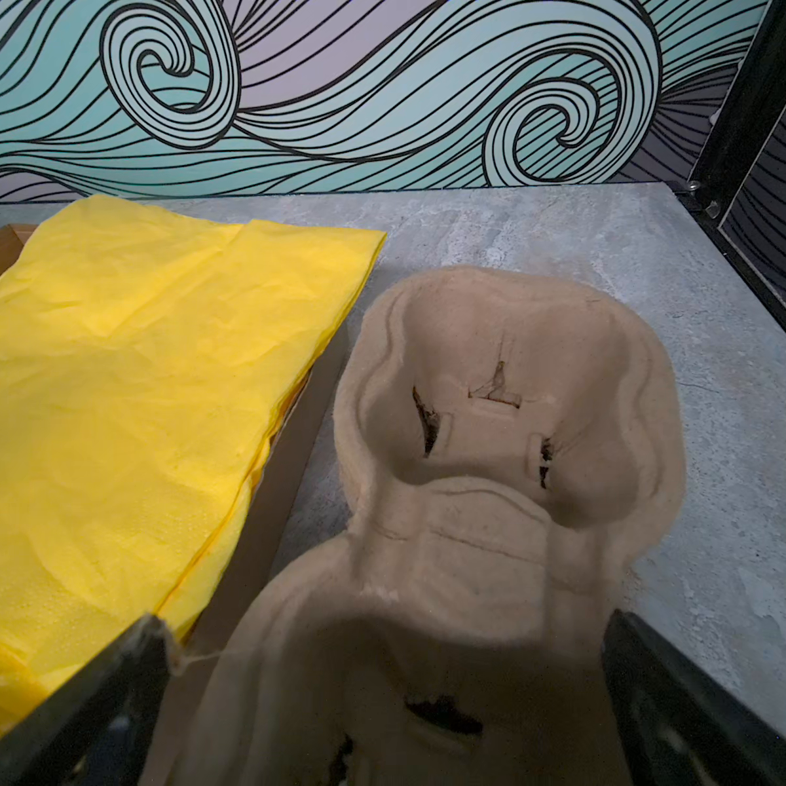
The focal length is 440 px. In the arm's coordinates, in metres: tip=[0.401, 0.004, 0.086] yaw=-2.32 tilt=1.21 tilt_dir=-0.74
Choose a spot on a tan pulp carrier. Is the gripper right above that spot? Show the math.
Tan pulp carrier: at (504, 421)
Going straight down, the gripper lands at: (379, 712)
Error right in the picture ≈ 0.051 m
Error up in the picture ≈ 0.087 m
Picture right, in the arm's axes = (cos(yaw), sin(yaw)) = (cos(-2.32), sin(-2.32)) = (-0.681, -0.732)
Picture up, in the arm's axes = (-sin(yaw), cos(yaw)) = (0.732, -0.681)
Move = error right * picture right + error up * picture up = 0.051 * (-0.681, -0.732) + 0.087 * (0.732, -0.681) = (0.029, -0.097) m
Goal = tip + move = (0.401, 0.004) + (0.029, -0.097) = (0.430, -0.093) m
Length of the move = sqrt(0.029^2 + (-0.097)^2) = 0.101 m
Lined up (within 0.02 m)? 0.101 >= 0.02, so no
